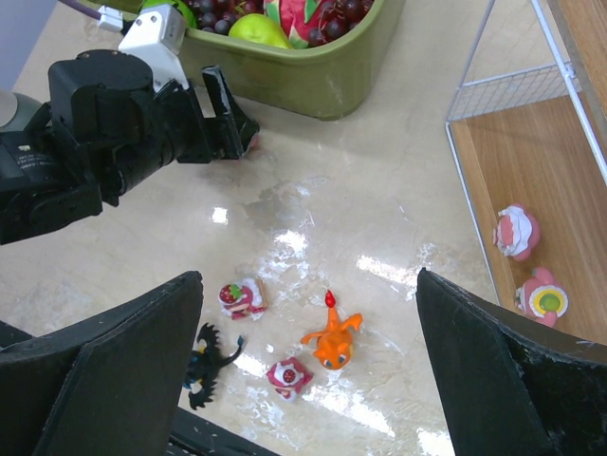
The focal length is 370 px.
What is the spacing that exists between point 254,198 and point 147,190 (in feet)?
0.54

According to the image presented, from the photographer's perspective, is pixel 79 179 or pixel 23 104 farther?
pixel 23 104

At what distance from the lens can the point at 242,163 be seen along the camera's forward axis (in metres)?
0.52

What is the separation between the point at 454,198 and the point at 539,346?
41.1 cm

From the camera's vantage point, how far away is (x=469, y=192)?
17.61 inches

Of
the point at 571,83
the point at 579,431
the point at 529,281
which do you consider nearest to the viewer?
the point at 579,431

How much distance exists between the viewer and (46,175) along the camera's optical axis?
0.878 feet

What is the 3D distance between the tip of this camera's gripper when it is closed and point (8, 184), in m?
0.23

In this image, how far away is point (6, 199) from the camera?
24.6 centimetres

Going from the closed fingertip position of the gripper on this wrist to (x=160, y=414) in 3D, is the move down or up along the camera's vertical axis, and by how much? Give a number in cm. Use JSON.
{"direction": "down", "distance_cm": 3.6}

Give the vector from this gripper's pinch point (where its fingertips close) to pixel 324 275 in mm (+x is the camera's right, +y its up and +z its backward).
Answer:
(19, -35, -317)

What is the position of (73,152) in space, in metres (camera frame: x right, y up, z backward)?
(-0.180, 0.062, -0.280)

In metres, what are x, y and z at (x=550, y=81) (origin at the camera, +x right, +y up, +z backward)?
(0.302, 0.192, -0.465)

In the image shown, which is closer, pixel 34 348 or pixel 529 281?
pixel 34 348

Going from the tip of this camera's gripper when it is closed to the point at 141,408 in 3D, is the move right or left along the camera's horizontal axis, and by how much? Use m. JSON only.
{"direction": "left", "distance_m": 0.043}

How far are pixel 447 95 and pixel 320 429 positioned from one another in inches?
17.53

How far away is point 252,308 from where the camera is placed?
1.467 ft

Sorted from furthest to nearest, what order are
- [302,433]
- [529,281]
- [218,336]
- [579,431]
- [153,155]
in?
1. [218,336]
2. [302,433]
3. [529,281]
4. [153,155]
5. [579,431]

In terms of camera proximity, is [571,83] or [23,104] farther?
[23,104]

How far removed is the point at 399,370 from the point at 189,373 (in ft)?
0.78

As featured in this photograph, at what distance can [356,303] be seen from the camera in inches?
17.81

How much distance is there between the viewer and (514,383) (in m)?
0.08

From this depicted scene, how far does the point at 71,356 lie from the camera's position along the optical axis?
0.230 feet

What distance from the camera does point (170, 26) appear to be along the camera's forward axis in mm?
348

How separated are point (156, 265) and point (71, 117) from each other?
0.936ft

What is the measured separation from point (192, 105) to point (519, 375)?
0.38 meters

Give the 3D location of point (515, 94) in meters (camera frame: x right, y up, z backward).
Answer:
(0.259, 0.176, -0.467)
